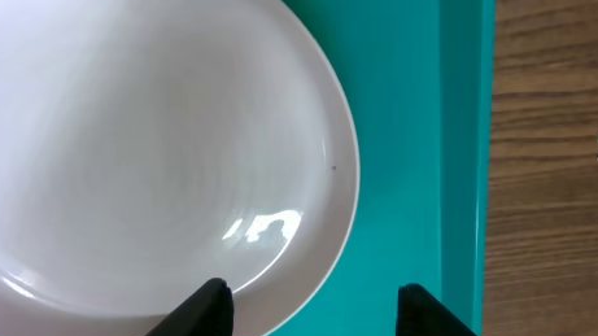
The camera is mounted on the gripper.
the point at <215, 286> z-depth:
3.5 inches
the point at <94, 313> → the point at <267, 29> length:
6.1 inches
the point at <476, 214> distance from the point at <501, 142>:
1.4 inches
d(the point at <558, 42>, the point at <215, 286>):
6.8 inches
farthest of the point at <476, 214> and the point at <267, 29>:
The point at <476, 214>
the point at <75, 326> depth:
8.1 inches
